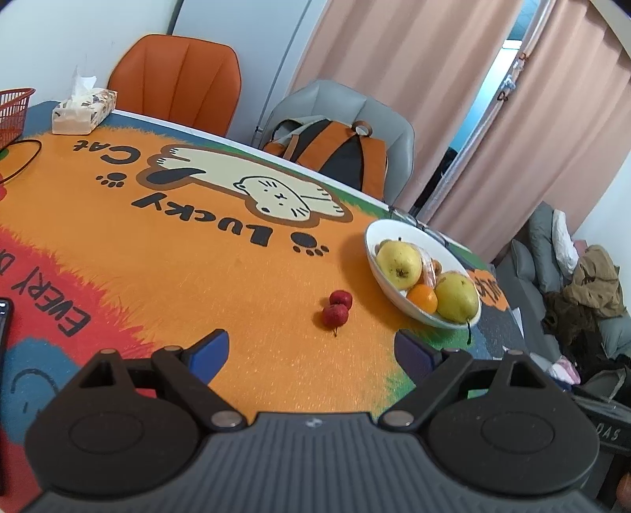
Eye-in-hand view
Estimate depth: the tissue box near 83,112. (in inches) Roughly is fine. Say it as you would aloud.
thirteen inches
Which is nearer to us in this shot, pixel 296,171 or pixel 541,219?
pixel 296,171
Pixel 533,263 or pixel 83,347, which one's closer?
pixel 83,347
